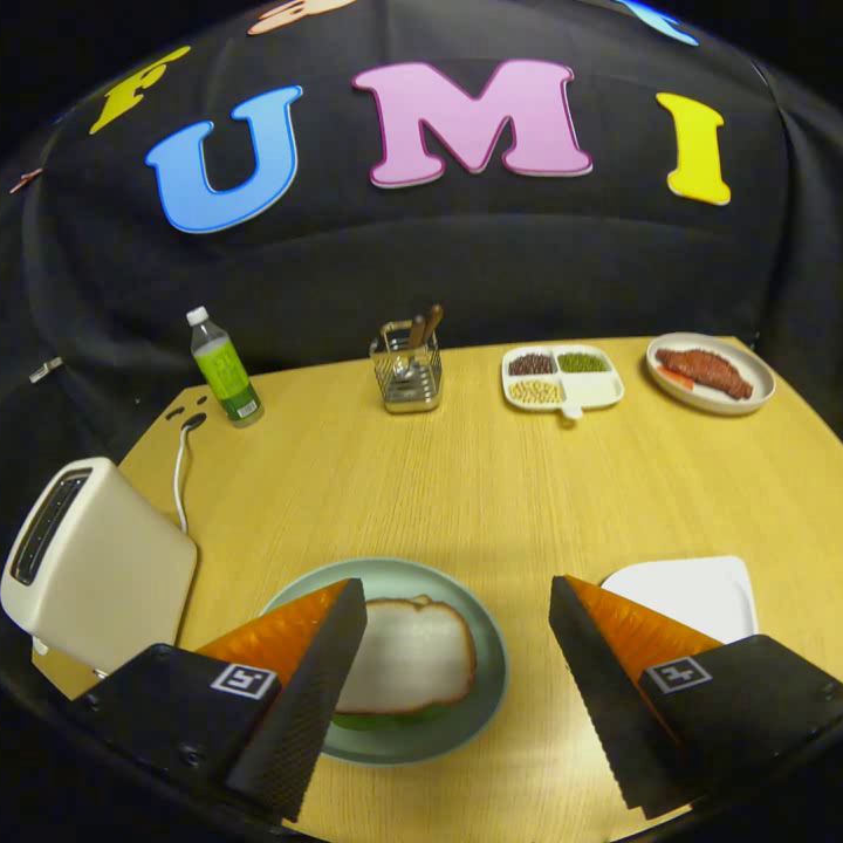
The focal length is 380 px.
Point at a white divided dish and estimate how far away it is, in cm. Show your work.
Position in the image: (588, 388)
Endpoints: (501, 381), (622, 381)
Size in pixels = 622 − 501 = 121 px
Actual size ≈ 16.6 cm
Distance = focal length × actual size / size in pixels = 380 × 16.6 / 121 = 52.1 cm
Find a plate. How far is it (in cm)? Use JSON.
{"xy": [698, 396], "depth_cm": 42.0}
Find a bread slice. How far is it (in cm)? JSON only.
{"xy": [411, 671], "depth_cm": 21.5}
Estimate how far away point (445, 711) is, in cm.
19.2
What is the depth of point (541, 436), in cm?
44.3
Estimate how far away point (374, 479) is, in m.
0.411
